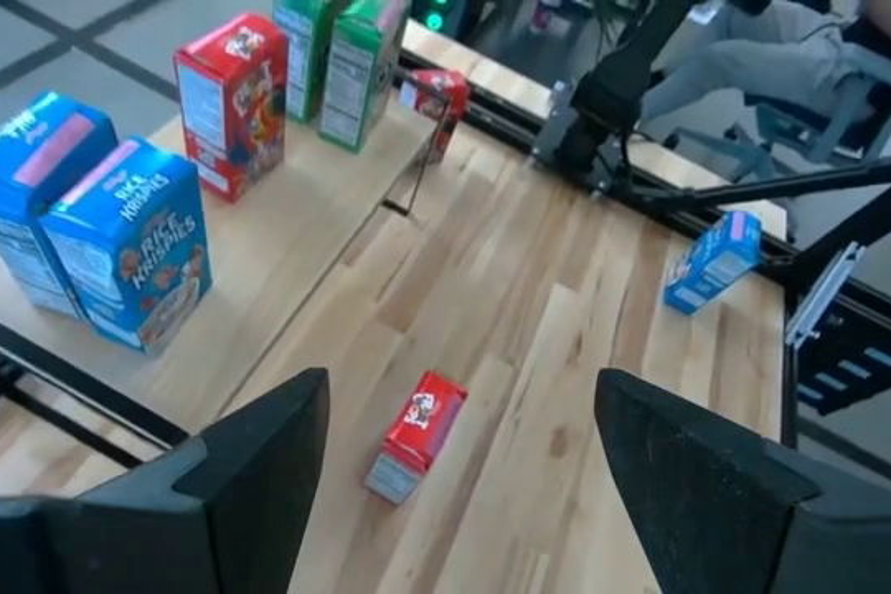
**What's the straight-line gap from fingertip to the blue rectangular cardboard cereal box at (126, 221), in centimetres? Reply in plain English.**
Something like 23.1 cm.

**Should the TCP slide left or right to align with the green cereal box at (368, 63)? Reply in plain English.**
For the green cereal box at (368, 63), it's left.

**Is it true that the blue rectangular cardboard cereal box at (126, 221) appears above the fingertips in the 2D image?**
Yes.

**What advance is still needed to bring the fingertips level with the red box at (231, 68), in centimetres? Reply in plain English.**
Approx. 28.2 cm.

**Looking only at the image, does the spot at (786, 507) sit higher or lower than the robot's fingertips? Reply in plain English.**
In the image, the spot at (786, 507) appears lower than the robot's fingertips.

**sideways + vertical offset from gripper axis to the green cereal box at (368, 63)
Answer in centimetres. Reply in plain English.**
Move the gripper 5.3 cm left and 8.9 cm up.

